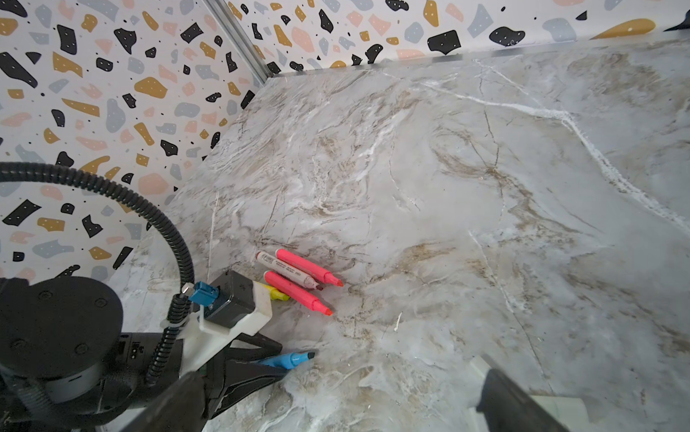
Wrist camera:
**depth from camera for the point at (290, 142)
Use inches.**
22.3

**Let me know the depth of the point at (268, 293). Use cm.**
25.4

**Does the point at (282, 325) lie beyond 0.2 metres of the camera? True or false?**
True.

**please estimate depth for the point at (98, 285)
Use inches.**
7.3

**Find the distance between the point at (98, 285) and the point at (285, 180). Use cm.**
34.1

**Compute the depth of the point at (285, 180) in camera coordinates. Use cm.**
50.6

